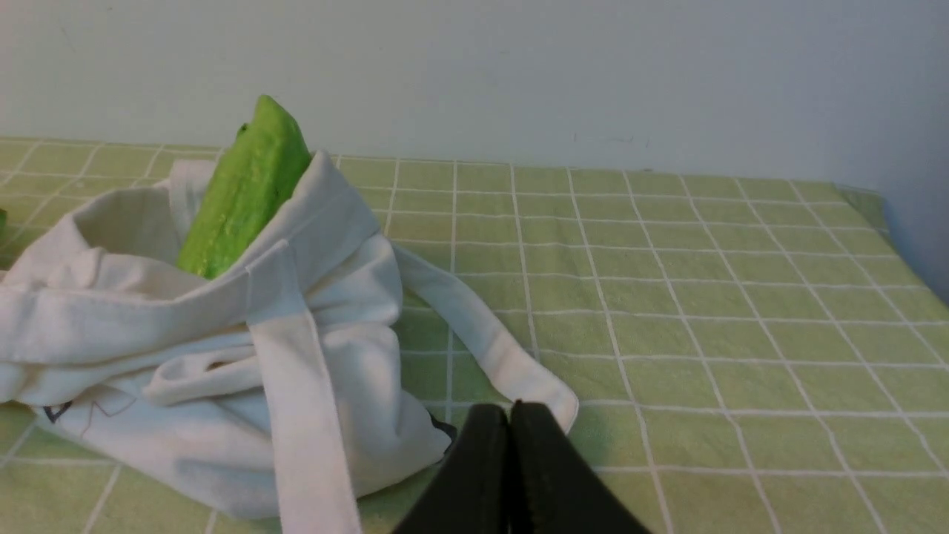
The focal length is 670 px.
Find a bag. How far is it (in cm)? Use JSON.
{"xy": [219, 379], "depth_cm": 25.0}
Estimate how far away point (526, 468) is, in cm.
9.2
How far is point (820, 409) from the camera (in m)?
0.366
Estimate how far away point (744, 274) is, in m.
0.471
